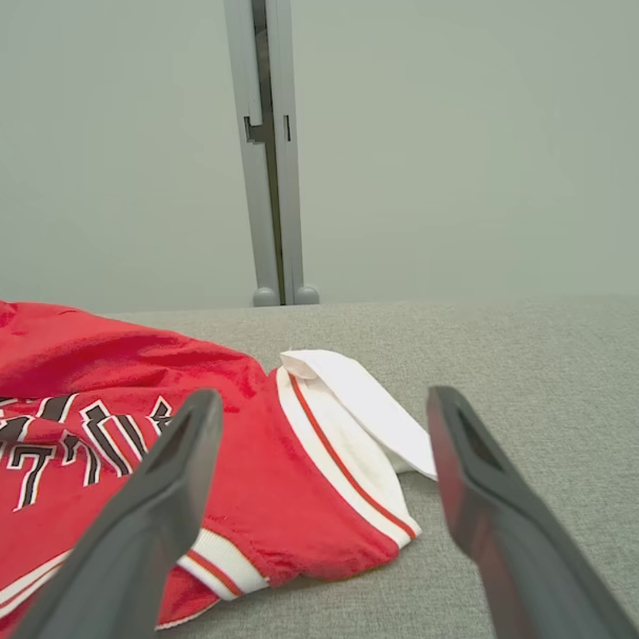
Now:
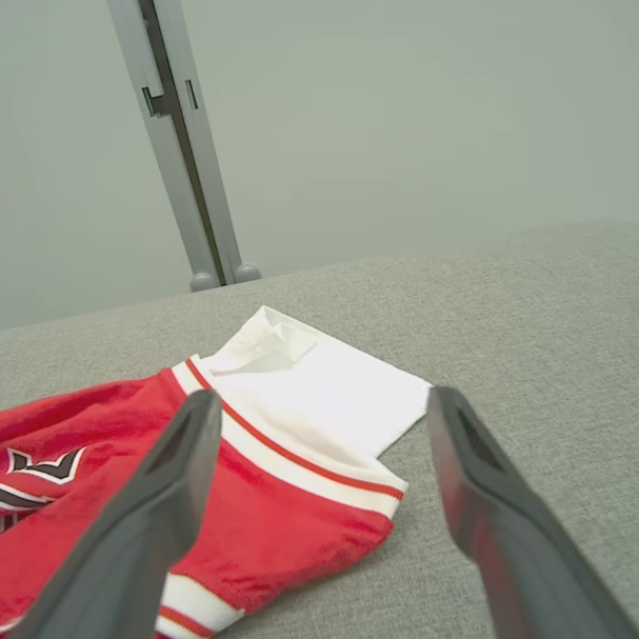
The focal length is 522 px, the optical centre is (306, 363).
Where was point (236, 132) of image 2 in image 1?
[320, 166]
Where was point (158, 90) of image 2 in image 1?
[258, 119]
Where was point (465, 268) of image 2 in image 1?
[523, 323]
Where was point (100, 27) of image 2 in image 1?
[216, 58]
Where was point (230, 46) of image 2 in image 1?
[328, 90]
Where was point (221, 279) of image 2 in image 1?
[281, 296]
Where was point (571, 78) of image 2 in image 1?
[638, 161]
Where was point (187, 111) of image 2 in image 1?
[280, 142]
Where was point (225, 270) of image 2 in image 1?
[287, 288]
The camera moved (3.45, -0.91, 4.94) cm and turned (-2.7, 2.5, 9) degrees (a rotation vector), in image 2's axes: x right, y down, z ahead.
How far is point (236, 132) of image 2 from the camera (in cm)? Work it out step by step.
Same point in image 1: (320, 166)
Lens distortion: small
Corrected for the turn = (320, 166) rotated by (2.7, -2.5, -9) degrees = (264, 139)
Shift in x = 264 - 236 = 28 px
Pixels from centre = 264 - 306 = -42 px
Depth = (focal length · move right - pixels from centre · move ahead) / shift = (522 · 3.45 - (-42) · 4.94) / 28 = (1800.9 - (-207.48)) / 28 = 2008.38 / 28 = 71.7 cm
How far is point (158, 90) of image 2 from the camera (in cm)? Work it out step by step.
Same point in image 1: (258, 119)
Lens distortion: small
Corrected for the turn = (258, 119) rotated by (2.7, -2.5, -9) degrees = (193, 99)
Shift in x = 193 - 158 = 35 px
Pixels from centre = 193 - 306 = -113 px
Depth = (focal length · move right - pixels from centre · move ahead) / shift = (522 · 3.45 - (-113) · 4.94) / 35 = (1800.9 - (-558.22)) / 35 = 2359.12 / 35 = 67.4 cm
